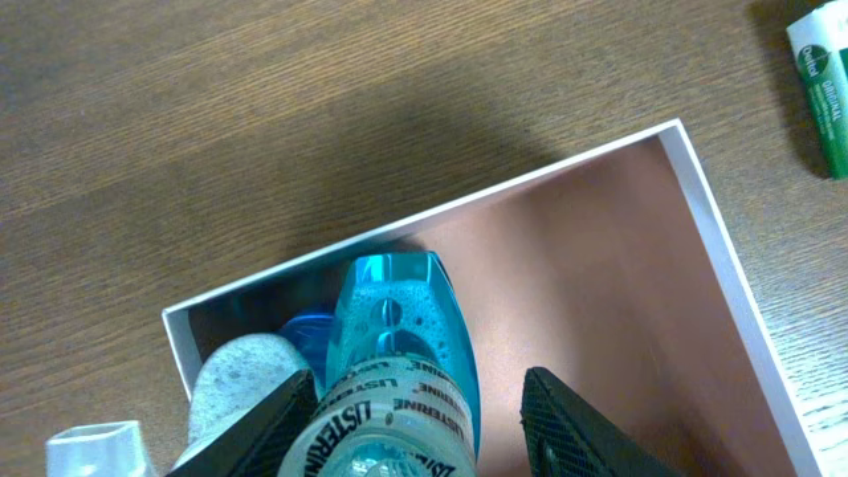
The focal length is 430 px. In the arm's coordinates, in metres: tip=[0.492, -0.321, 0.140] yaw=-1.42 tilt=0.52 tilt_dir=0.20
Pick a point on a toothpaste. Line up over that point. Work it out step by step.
Toothpaste: at (816, 32)
Where the gripper would land: (420, 391)
Offset right in the picture ~ 0.195 m
Offset up in the picture ~ 0.148 m
Picture right, in the arm's axes = (cos(yaw), sin(yaw)) = (cos(-1.42), sin(-1.42)) = (0.150, -0.989)
Picture up, in the arm's axes = (-sin(yaw), cos(yaw)) = (0.989, 0.150)
Move = offset right * picture right + offset up * picture up = 0.195 * (0.150, -0.989) + 0.148 * (0.989, 0.150) = (0.176, -0.171) m
Goal = tip + move = (0.492, -0.321) + (0.176, -0.171) = (0.668, -0.492) m
Distance to move = sqrt(0.176**2 + (-0.171)**2) = 0.245 m
Lined up before moving (within 0.02 m)? 0.245 >= 0.02, so no
